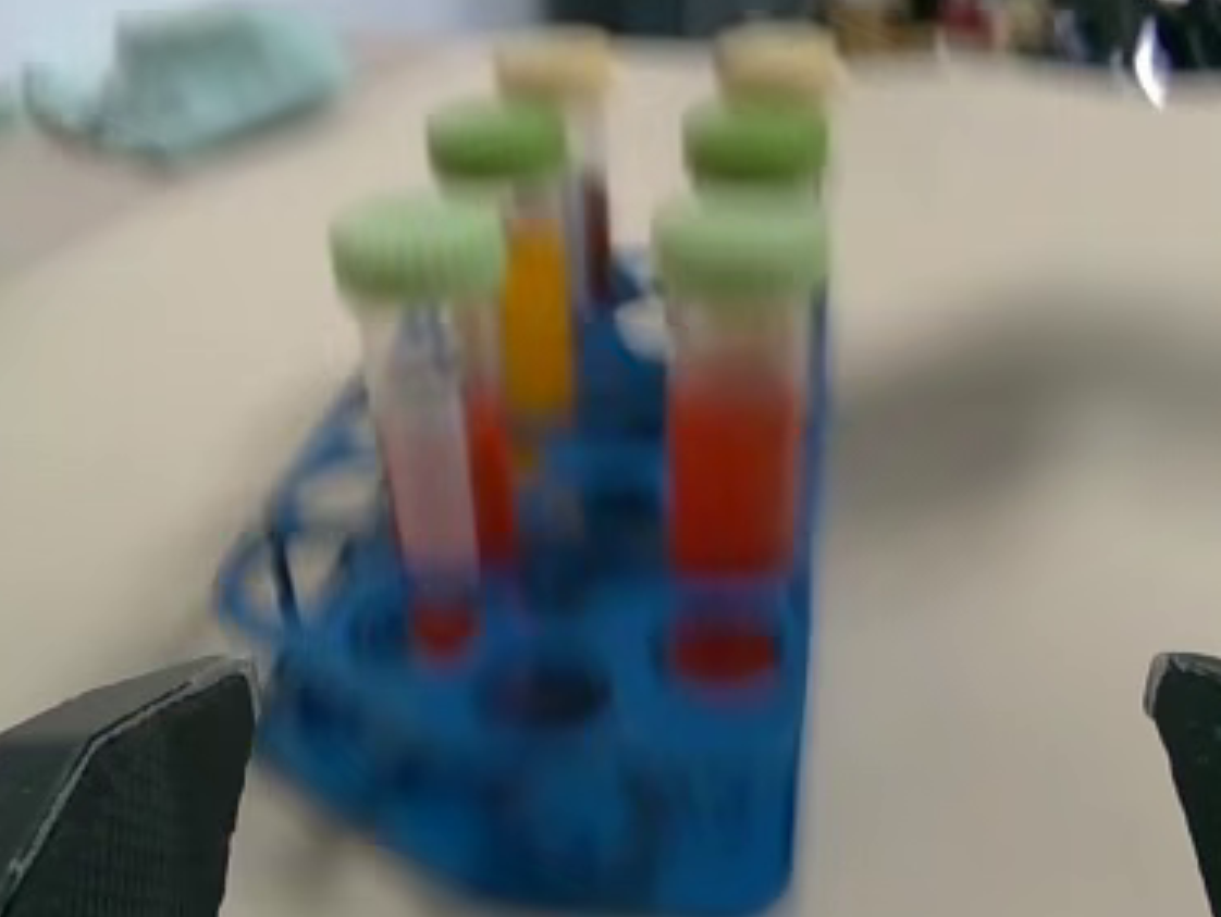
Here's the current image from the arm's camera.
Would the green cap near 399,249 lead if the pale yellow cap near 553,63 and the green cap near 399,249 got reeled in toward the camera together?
yes

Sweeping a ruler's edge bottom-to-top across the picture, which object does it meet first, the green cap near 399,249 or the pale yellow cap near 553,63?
the green cap

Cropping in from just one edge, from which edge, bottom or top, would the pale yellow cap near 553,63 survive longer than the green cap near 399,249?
bottom

